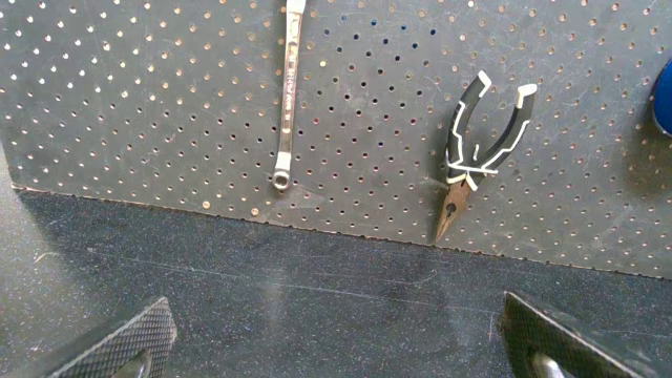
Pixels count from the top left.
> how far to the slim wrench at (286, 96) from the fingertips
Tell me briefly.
The slim wrench at (286, 96) is located 9.7 in from the end effector's fingertips.
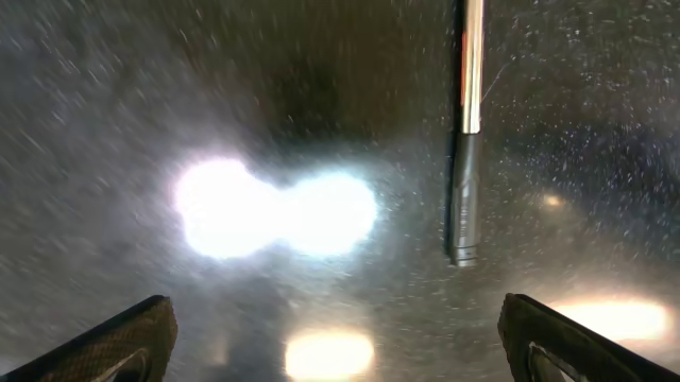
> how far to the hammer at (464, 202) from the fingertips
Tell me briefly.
The hammer at (464, 202) is located 5.0 in from the end effector's fingertips.
